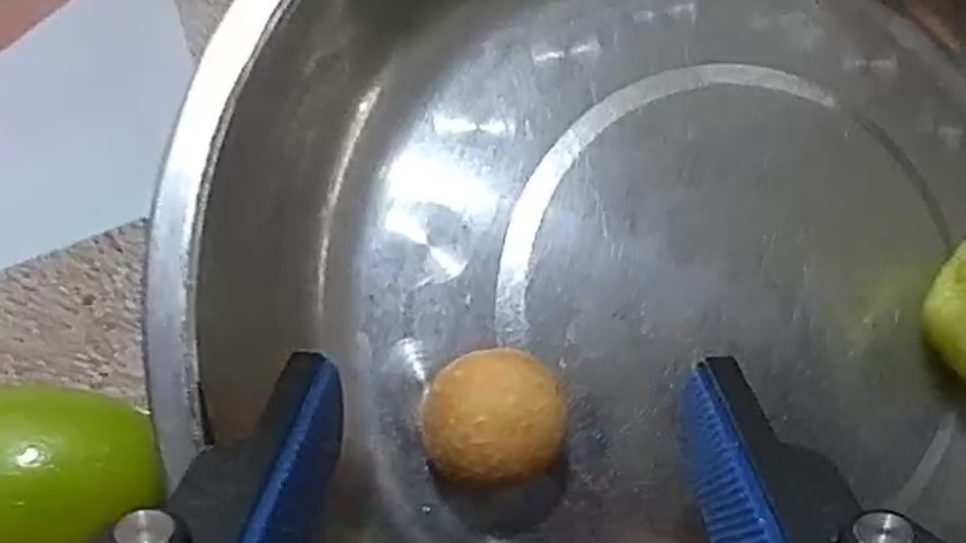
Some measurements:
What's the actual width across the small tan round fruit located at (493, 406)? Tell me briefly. 2.5 centimeters, roughly.
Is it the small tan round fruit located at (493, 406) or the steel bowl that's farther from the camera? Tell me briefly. The steel bowl, it's more distant.
